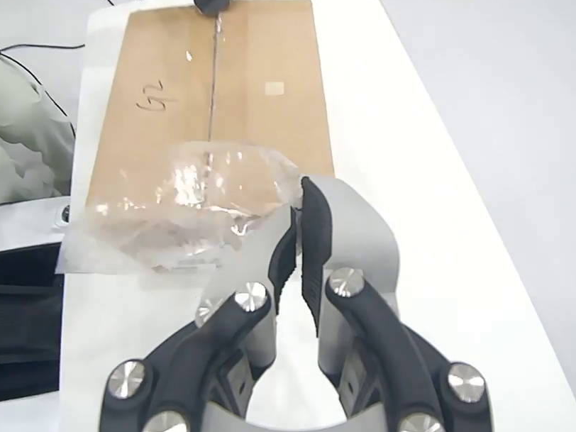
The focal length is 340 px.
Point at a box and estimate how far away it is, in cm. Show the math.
Position in the image: (265, 57)
Endpoints: (106, 107), (322, 82)
Size in pixels = sqrt((322 - 106)**2 + (107 - 82)**2) = 217 px
Actual size ~ 24.0 cm
Depth = focal length * actual size / size in pixels = 340 * 24.0 / 217 = 37.6 cm
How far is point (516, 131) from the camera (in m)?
1.27
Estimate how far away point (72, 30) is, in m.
1.45
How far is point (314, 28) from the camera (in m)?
0.41
